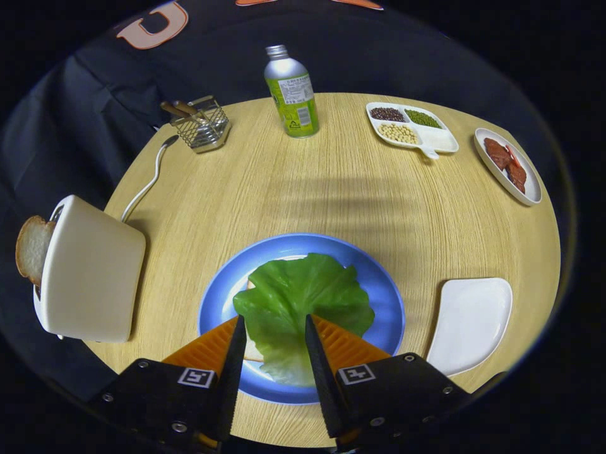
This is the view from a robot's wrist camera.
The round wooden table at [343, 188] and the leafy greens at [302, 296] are 6.8 inches apart.
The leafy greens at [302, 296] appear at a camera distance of 7.2 inches.
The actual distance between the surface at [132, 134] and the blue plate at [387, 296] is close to 41.0 inches.
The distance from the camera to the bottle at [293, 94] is 9.4 inches.
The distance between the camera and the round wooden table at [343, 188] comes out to 10.8 inches.
